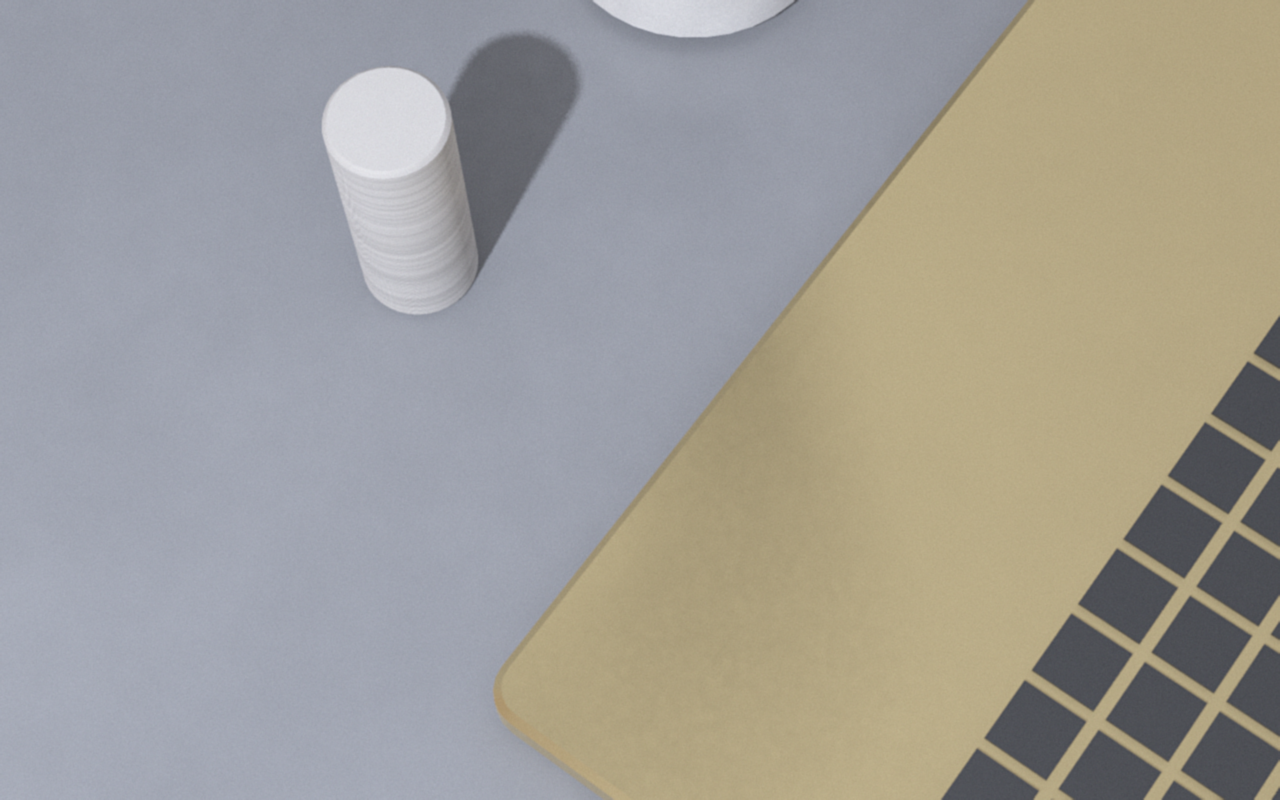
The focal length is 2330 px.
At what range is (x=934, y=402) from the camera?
0.540m

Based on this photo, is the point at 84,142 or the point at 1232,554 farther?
the point at 84,142

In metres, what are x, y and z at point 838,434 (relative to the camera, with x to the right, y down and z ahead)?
(0.046, 0.008, 0.537)

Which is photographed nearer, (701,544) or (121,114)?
(701,544)

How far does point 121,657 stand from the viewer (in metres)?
0.532

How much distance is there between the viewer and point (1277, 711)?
50.7 cm

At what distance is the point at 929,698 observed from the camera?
511mm

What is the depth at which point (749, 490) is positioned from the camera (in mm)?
532

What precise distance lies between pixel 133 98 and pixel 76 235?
0.040 meters

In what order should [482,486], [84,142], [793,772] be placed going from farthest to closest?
[84,142]
[482,486]
[793,772]

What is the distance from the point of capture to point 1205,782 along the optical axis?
0.501 meters

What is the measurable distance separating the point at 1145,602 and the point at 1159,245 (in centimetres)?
9.0

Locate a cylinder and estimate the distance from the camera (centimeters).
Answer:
[402, 187], 50.7 centimeters

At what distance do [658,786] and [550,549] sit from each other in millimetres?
65

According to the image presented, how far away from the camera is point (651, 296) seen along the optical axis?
0.566 metres

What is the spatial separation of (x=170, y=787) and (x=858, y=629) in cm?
15.7

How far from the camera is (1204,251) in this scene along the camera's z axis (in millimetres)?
554

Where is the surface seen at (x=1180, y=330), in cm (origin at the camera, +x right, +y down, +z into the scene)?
(12.6, -1.6, 54.5)
